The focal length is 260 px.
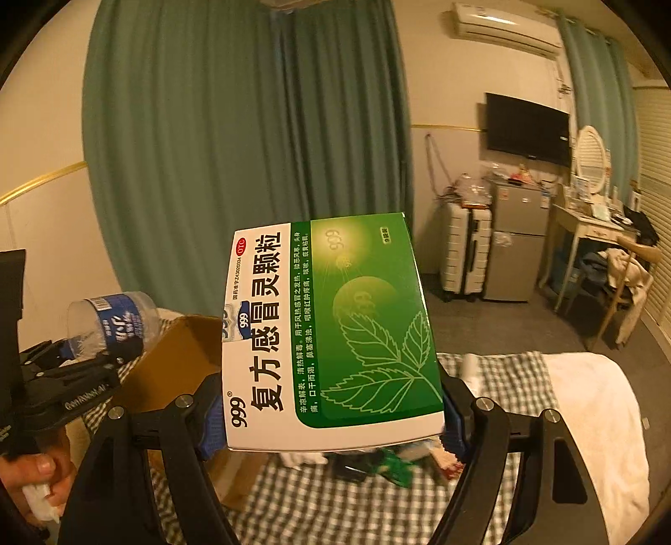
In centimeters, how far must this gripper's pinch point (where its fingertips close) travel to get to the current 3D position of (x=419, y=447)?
27.2

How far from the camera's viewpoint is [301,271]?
0.094 metres

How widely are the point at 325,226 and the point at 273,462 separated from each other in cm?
37.0

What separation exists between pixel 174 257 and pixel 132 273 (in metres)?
0.208

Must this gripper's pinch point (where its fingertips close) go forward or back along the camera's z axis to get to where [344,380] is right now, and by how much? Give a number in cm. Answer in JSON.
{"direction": "back", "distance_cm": 5.3}

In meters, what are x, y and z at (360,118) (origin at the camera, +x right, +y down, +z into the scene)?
(0.178, -1.177, 1.602)

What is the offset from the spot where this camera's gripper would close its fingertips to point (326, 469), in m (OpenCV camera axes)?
(-0.014, 0.234, 0.169)

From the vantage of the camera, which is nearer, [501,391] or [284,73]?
[501,391]

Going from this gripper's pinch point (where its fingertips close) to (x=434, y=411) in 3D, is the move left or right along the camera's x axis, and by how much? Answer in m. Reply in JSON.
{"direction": "right", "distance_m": 0.030}

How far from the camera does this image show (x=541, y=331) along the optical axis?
3.875ft

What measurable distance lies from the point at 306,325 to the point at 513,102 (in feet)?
6.419

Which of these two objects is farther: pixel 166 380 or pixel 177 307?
pixel 177 307

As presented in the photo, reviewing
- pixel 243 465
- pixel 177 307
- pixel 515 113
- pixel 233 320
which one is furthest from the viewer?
pixel 515 113

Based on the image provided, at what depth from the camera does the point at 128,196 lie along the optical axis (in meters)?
0.676

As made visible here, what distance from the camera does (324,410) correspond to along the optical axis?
73 millimetres

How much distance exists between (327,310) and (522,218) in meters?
1.612

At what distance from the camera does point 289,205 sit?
6.197ft

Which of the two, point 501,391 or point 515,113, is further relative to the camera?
point 515,113

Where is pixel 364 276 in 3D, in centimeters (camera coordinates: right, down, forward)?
(1.0, -0.1, 9.3)

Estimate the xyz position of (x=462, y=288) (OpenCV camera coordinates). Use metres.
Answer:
(0.819, 0.051, 1.537)

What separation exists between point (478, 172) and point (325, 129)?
3.770ft

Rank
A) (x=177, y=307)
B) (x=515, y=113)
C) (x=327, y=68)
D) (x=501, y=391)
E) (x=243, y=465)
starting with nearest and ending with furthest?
(x=243, y=465) → (x=501, y=391) → (x=177, y=307) → (x=515, y=113) → (x=327, y=68)

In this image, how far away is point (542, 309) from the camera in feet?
4.421

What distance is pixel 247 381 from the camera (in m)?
0.077

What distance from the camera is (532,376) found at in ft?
1.165

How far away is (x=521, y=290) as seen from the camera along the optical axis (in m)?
1.395

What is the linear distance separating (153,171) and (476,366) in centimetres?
117.9
